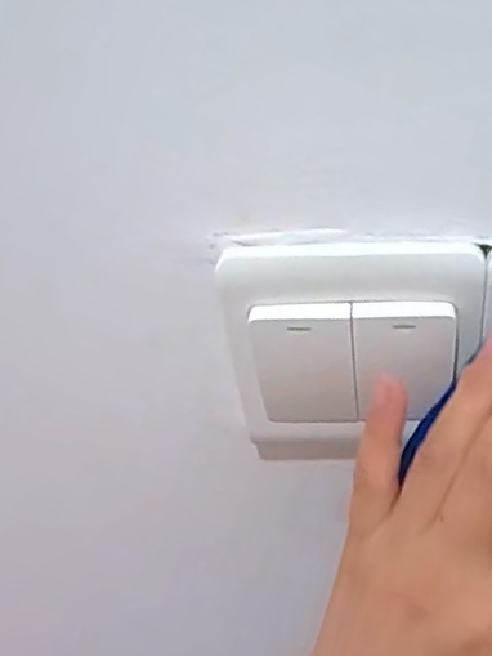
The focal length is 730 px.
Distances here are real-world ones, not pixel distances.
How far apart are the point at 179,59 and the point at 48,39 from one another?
119mm

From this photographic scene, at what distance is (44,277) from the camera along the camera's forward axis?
621 millimetres

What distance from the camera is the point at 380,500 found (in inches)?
8.58

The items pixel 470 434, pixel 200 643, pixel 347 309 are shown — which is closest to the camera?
pixel 470 434

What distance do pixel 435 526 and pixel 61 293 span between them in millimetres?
476

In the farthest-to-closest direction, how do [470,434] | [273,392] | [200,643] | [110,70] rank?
[110,70]
[200,643]
[273,392]
[470,434]

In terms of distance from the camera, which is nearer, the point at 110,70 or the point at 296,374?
the point at 296,374

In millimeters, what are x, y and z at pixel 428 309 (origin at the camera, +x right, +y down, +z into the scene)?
(58, -5, 227)

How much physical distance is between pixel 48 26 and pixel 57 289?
21.2 centimetres

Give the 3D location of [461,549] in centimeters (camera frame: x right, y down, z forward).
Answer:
(6.2, 6.4, 19.7)

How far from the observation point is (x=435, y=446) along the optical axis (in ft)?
0.674

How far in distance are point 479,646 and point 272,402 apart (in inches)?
4.37

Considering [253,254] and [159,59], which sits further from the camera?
[159,59]

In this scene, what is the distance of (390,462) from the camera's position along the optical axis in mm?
216

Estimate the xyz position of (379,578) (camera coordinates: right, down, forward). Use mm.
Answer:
(41, 77, 214)

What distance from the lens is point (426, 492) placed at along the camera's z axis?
0.206 m

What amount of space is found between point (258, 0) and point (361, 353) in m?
0.585

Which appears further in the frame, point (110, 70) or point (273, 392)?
point (110, 70)

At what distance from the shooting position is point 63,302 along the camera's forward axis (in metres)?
0.628

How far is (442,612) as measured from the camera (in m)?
0.196

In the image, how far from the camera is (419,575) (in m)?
0.202

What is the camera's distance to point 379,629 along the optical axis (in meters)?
0.210

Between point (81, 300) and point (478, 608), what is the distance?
1.637 feet
